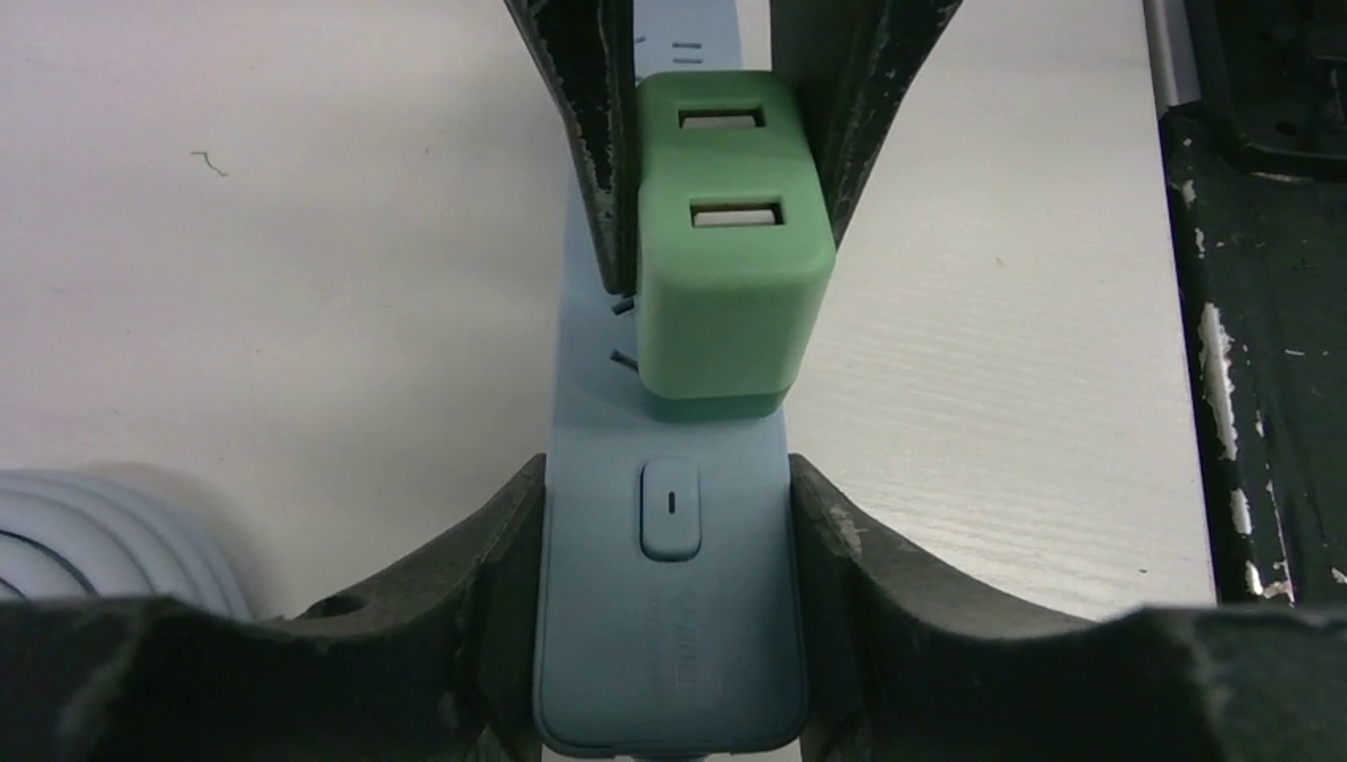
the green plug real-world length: 5 cm
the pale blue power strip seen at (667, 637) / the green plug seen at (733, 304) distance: 5 cm
